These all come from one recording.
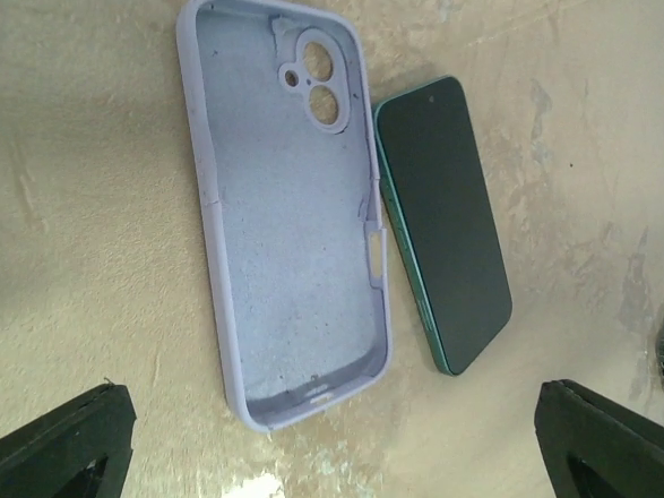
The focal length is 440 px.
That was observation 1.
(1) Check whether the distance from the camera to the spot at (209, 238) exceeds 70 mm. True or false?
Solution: True.
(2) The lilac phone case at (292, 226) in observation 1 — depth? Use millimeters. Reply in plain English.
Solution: Along the camera's viewing axis, the lilac phone case at (292, 226) in observation 1 is 169 mm out.
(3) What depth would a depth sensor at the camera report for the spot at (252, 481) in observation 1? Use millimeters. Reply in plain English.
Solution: Relative to the camera, the spot at (252, 481) in observation 1 sits at a depth of 163 mm.
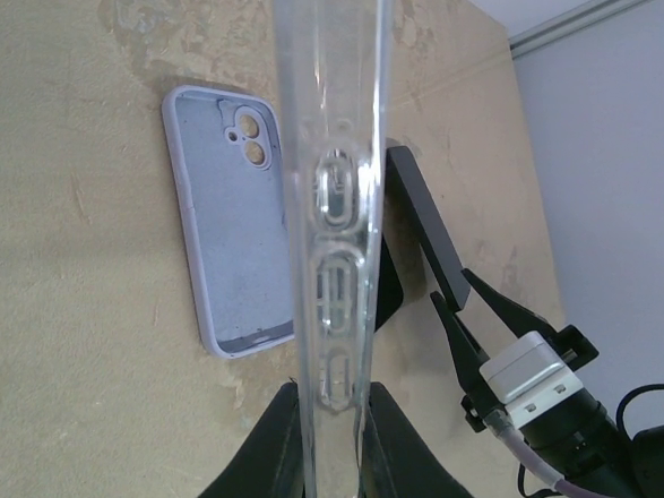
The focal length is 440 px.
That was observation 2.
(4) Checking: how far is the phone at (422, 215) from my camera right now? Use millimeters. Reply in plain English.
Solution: Seen from the camera, the phone at (422, 215) lies at a depth of 382 mm.
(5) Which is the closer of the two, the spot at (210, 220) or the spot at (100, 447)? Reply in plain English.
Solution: In this photo, of the spot at (210, 220) and the spot at (100, 447), the one closer to the camera is the spot at (100, 447).
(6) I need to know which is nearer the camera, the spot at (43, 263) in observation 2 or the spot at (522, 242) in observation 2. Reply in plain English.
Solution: Of the spot at (43, 263) in observation 2 and the spot at (522, 242) in observation 2, the lower depth value goes to the spot at (43, 263) in observation 2.
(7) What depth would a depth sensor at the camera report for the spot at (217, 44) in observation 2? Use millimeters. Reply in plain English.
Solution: The z-distance from the camera to the spot at (217, 44) in observation 2 is 274 mm.
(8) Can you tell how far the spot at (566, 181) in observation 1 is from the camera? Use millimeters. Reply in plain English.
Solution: The spot at (566, 181) in observation 1 lies at roughly 334 mm from the camera.
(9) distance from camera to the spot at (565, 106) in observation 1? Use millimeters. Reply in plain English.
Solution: The spot at (565, 106) in observation 1 is at a depth of 331 mm.
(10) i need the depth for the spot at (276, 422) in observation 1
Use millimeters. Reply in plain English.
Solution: The z-distance from the camera to the spot at (276, 422) in observation 1 is 157 mm.
